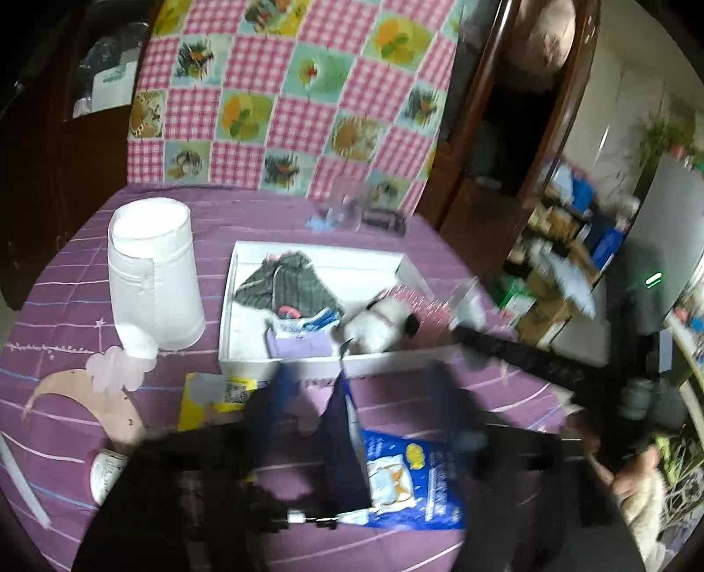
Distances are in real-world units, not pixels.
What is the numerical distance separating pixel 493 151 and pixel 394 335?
0.65 metres

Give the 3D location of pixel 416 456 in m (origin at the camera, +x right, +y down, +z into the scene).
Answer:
(0.055, 0.154, 0.222)

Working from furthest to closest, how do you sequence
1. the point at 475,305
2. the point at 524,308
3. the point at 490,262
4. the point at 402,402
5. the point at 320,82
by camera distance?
the point at 524,308 > the point at 490,262 > the point at 320,82 > the point at 402,402 > the point at 475,305

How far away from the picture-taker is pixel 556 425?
0.29m

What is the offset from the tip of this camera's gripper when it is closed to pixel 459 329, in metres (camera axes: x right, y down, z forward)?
(0.077, -0.009, 0.063)

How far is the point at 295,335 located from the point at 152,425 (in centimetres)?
17.7

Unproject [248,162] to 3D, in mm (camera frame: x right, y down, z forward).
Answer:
(-244, -298, 516)

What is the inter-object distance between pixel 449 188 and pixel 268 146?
49.7 cm

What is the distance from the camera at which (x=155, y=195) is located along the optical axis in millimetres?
463

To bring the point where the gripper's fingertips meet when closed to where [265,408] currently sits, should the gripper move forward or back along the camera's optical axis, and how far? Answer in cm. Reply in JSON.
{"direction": "back", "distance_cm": 4.7}

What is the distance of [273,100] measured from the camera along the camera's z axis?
41.7 cm

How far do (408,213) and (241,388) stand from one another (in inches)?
25.25

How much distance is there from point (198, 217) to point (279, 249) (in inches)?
8.73

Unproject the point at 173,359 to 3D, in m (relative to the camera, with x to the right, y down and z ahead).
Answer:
(-0.194, 0.067, 0.230)

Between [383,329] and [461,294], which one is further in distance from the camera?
[383,329]

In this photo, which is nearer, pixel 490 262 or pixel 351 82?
pixel 351 82

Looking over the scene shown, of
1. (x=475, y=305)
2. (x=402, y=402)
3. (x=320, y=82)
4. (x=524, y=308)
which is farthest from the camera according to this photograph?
(x=524, y=308)

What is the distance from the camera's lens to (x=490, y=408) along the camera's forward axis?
0.29 metres

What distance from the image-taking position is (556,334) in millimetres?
1357

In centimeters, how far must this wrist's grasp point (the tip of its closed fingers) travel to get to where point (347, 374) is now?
15.1

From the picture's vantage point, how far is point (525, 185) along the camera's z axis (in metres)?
0.52

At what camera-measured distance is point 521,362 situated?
131 mm

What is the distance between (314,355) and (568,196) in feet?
4.36

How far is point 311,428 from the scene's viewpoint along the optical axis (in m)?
0.23

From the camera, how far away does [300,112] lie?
17.65 inches

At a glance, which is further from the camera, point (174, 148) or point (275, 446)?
point (174, 148)

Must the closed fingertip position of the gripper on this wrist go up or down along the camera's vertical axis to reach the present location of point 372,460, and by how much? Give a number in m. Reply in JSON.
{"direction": "down", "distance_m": 0.117}
